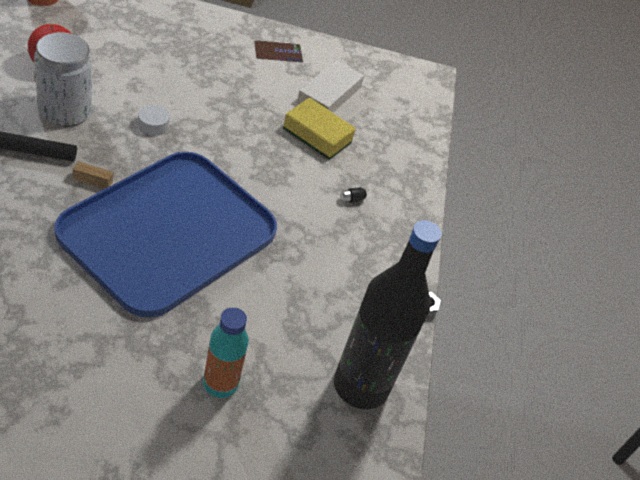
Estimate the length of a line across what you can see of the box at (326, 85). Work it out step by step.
Physical size ≈ 6.6 cm
Opposite edges: (318, 75), (342, 103)
Size in the image = sqrt((342 - 318)^2 + (103 - 75)^2) = 37 px
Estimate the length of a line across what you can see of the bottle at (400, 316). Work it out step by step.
Physical size ≈ 7.2 cm
Opposite edges: (362, 302), (422, 325)
Size in the image = sqrt((422 - 362)^2 + (325 - 302)^2) = 64 px
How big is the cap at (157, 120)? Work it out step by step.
Physical size ≈ 4.8 cm
Opposite edges: (138, 120), (169, 120)
Size in the image = 169 - 138 = 31 px
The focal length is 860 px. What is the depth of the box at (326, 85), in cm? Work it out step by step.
Depth = focal length * physical size / size in the image = 860 * 6.6 / 37 = 153.4 cm
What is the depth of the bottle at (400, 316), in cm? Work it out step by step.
Depth = focal length * physical size / size in the image = 860 * 7.2 / 64 = 96.8 cm
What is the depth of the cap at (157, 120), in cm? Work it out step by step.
Depth = focal length * physical size / size in the image = 860 * 4.8 / 31 = 133.2 cm
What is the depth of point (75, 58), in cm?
124.6
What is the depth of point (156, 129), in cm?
133.8
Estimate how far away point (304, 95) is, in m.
1.448
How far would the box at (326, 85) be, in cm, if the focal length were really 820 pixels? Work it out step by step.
Depth = focal length * physical size / size in the image = 820 * 6.6 / 37 = 146.3 cm
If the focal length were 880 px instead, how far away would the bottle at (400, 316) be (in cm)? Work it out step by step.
Depth = focal length * physical size / size in the image = 880 * 7.2 / 64 = 99.0 cm
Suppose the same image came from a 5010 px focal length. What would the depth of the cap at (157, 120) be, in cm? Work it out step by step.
Depth = focal length * physical size / size in the image = 5010 * 4.8 / 31 = 775.7 cm
